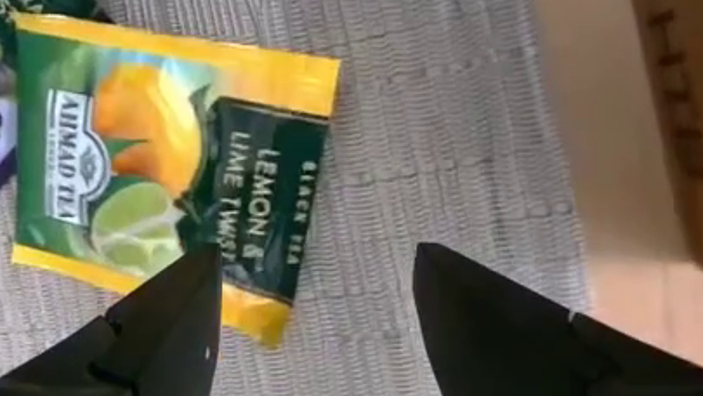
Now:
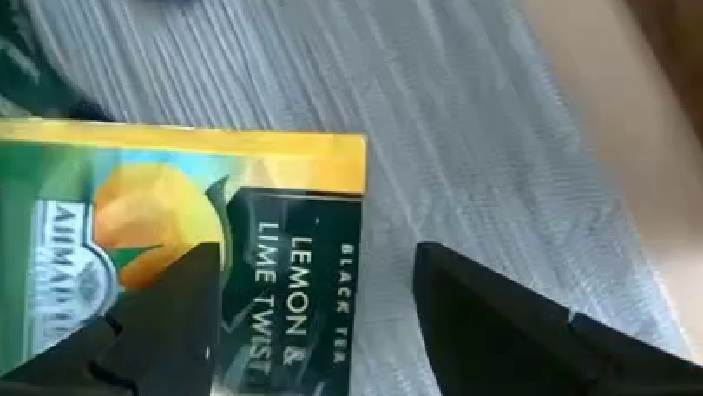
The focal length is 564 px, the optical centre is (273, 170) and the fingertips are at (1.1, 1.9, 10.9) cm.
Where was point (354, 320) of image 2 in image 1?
[308, 230]
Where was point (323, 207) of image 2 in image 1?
[291, 125]
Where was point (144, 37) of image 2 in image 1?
out of view
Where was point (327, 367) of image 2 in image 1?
[281, 266]
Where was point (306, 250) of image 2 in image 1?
[271, 162]
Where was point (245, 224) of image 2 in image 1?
[220, 131]
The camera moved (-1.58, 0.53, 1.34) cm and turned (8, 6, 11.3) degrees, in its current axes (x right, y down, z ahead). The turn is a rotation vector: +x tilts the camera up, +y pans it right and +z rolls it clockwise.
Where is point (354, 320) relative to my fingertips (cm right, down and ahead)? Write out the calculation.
In image 1: (308, 230)
Lens distortion: small
With the camera's turn undone = (308, 230) rotated by (-8, -6, -11.3) degrees = (269, 308)
Parallax in x = 269 - 354 = -85 px
Pixels from centre = 269 - 273 = -4 px
Depth = (focal length * move right - pixels from centre * move ahead) / parallax = (564 * (-1.58) - (-4) * 1.34) / (-85) = (-891.12 - (-5.36)) / (-85) = -885.76 / (-85) = 10.4 cm
Right of the camera = (x - centre x) * depth / focal length = (354 - 273) * 10.4 / 564 = 1.5 cm
Down from the camera = (y - centre y) * depth / focal length = (320 - 170) * 10.4 / 564 = 2.8 cm
Offset = (right, down, depth) - fingertips = (1.5, 2.8, 10.4) - (1.1, 1.9, 10.9) = (0.4, 0.9, -0.5) cm
Between the fingers? yes
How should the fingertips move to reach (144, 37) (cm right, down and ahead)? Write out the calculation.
In image 1: out of view, so can't triangulate
Depth by eye: about 11.7 cm
Right of the camera = (x - centre x) * depth / focal length = (144 - 273) * 11.7 / 564 = -2.7 cm
Down from the camera = (y - centre y) * depth / focal length = (37 - 170) * 11.7 / 564 = -2.8 cm
Offset = (right, down, depth) - fingertips = (-2.7, -2.8, 11.7) - (1.1, 1.9, 10.9) = (-3.8, -4.7, 0.8) cm
Between the fingers? no
